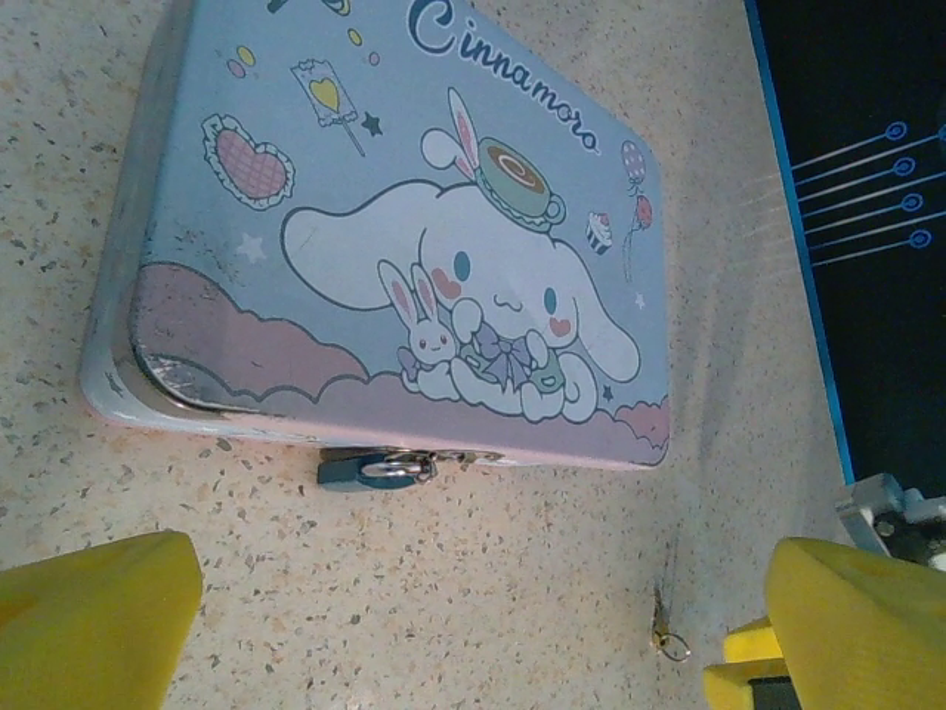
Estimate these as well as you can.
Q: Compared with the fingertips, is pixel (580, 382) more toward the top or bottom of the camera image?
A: top
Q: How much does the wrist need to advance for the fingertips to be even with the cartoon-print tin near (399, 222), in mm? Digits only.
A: 70
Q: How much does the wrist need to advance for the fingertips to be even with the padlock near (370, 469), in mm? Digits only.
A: 70
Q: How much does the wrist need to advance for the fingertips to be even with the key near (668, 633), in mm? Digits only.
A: 145
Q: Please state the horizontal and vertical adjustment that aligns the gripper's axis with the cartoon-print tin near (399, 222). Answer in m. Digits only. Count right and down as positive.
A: (-0.020, -0.038)
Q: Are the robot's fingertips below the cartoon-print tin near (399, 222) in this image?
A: yes
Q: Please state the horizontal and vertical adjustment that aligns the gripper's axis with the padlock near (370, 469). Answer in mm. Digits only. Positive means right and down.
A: (-33, 37)
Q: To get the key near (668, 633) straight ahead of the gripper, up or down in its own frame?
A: down
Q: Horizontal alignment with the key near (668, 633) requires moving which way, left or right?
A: right
